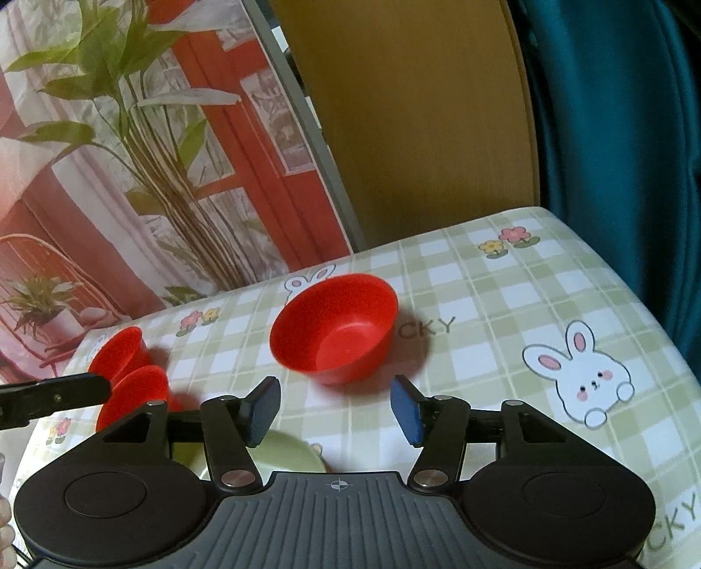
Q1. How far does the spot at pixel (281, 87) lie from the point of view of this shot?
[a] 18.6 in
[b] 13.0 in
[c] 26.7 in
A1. b

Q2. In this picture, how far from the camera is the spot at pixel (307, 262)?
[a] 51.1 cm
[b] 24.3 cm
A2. a

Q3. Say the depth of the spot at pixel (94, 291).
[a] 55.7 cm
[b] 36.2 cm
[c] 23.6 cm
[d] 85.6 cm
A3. a

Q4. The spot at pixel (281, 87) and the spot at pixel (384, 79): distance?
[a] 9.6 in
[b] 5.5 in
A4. b

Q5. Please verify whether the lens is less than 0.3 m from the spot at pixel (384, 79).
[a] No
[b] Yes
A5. a

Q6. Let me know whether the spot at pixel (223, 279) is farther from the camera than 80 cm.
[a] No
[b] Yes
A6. a

